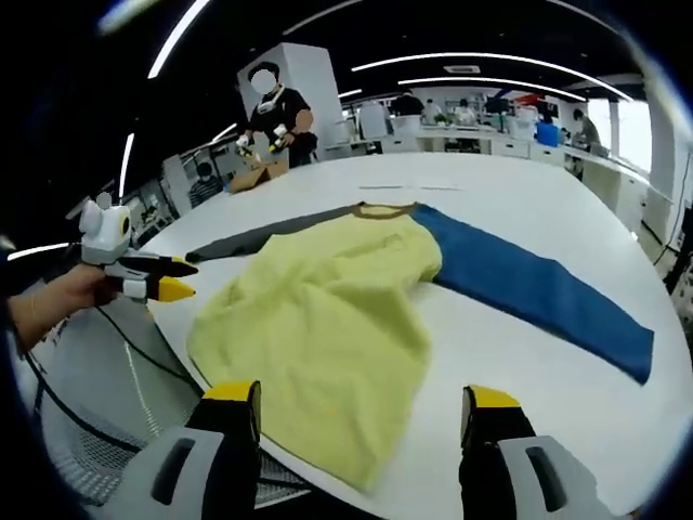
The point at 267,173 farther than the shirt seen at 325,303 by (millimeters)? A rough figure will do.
943
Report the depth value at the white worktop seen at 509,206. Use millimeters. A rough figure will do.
371
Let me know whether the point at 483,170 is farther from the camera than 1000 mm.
no
